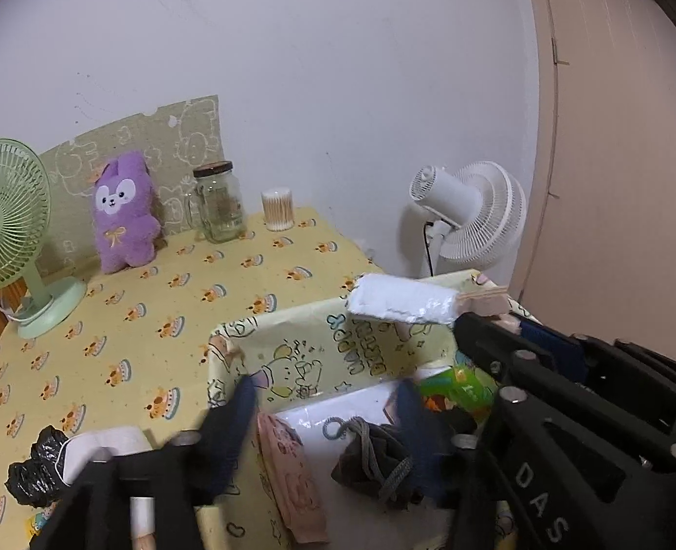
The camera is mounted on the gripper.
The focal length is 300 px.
Prompt: I'd like to know the distance between point (x=452, y=387) and the flat pink packet located at (x=293, y=475). [centimetres] Round it.
Response: about 13 centimetres

Prompt: what depth is point (x=470, y=428) at
[centimetres] Round it.
Response: about 17 centimetres

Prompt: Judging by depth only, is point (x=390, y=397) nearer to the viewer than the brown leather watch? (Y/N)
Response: I can't see the brown leather watch here.

Prompt: camera to point (x=256, y=379) distance pls
[centimetres] Round it.
Response: about 18 centimetres

Prompt: Does this frame include the purple plush toy? (Y/N)
Response: Y

Prompt: Point to a dark grey drawstring pouch.
Response: (x=371, y=460)

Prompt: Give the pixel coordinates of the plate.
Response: The camera can't see the plate from here.

